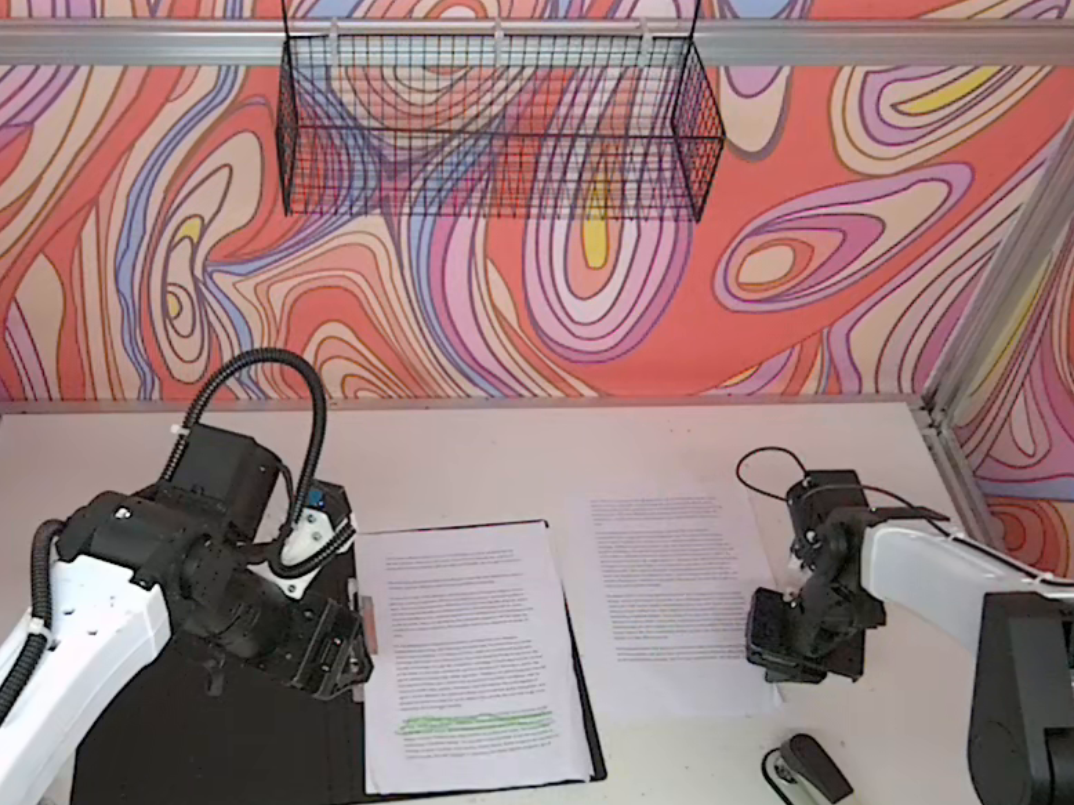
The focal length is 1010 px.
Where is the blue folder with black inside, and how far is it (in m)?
(475, 675), 0.996 m
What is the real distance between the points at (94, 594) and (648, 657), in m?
0.64
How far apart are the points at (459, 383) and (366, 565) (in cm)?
30.6
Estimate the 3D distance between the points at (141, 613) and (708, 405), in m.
0.94
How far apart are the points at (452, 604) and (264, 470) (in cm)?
42.8
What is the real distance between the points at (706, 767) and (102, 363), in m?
0.82
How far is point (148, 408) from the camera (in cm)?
127.4
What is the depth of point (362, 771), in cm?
92.6
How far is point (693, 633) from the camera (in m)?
1.04
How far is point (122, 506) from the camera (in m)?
0.58
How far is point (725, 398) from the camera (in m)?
1.29
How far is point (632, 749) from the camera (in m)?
0.95
